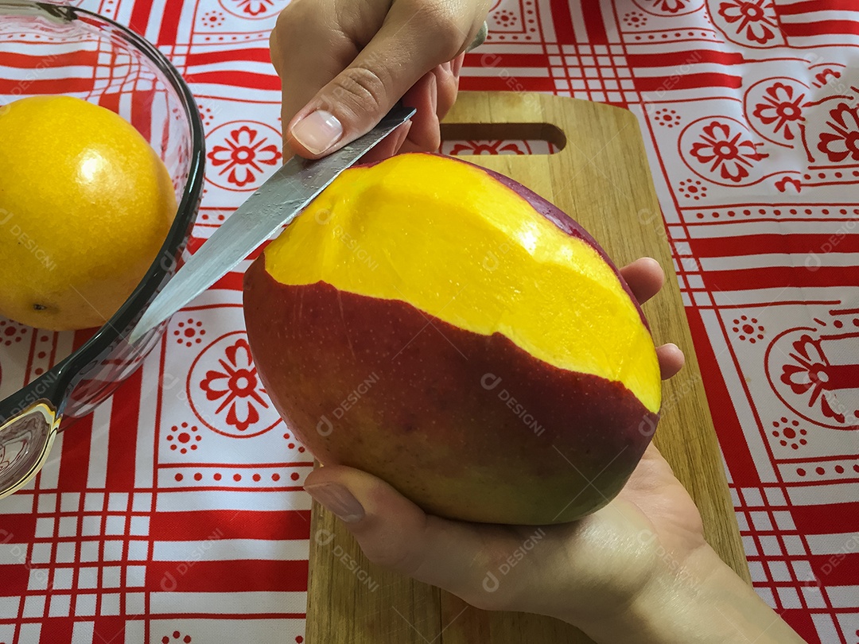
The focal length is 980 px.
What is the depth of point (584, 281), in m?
0.28
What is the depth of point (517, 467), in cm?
27.7
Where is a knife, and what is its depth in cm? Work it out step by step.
Pixel: (259, 222)
Edges: (128, 337), (401, 106)
Apparent size = sqrt((401 - 128)**2 + (337 - 106)**2) = 358 px
True size ~ 11.0 cm
Distance from the camera = focal length * true size / apparent size = 980 * 11.0 / 358 = 30.1 cm
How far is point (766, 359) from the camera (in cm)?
42.2
